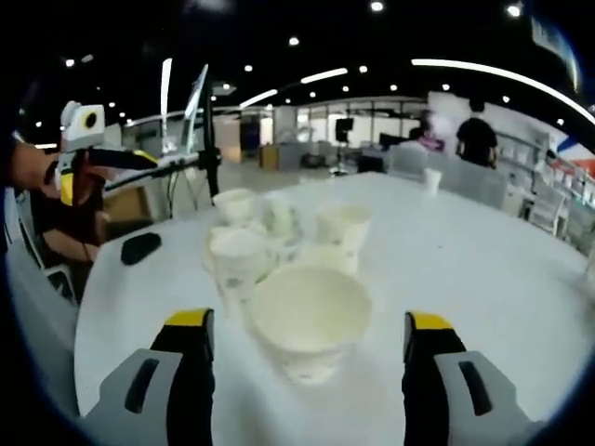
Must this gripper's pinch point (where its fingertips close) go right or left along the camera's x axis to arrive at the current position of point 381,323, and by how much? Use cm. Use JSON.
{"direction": "right", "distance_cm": 6.6}

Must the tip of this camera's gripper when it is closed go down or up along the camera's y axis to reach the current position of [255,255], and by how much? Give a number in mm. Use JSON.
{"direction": "up", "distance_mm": 30}

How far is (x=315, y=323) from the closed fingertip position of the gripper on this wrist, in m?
0.030

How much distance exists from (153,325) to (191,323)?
0.477 ft

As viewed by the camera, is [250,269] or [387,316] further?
[387,316]

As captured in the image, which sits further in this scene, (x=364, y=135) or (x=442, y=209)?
(x=364, y=135)

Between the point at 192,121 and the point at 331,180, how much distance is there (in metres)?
0.556

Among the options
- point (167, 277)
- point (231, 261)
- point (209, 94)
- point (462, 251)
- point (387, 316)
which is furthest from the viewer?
point (209, 94)

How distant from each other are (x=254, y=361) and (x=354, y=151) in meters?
5.439

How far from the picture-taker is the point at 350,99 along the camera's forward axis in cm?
472.6

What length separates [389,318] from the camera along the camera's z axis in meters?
0.179

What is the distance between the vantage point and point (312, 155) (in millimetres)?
5178

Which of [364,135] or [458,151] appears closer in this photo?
[458,151]

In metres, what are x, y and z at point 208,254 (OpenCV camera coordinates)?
(-0.135, 0.039, 0.244)

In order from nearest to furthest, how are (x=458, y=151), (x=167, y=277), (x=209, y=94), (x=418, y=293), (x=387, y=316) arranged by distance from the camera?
1. (x=387, y=316)
2. (x=418, y=293)
3. (x=167, y=277)
4. (x=209, y=94)
5. (x=458, y=151)

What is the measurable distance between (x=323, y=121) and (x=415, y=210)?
217.83 inches

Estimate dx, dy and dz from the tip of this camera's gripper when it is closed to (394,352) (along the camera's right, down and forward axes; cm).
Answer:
(6.9, 6.1, 1.2)

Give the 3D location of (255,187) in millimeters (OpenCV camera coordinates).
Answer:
(-1036, -777, 3796)

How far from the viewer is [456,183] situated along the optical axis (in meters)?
0.676

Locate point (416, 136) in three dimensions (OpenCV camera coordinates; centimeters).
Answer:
(130.1, -107.1, 190.1)

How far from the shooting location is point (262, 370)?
0.129 meters

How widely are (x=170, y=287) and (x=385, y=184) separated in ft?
2.570

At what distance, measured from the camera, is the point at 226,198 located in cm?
29.6

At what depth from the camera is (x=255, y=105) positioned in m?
4.819

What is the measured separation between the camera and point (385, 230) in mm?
366

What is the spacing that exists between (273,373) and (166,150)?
6.169 meters

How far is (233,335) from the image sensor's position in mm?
160
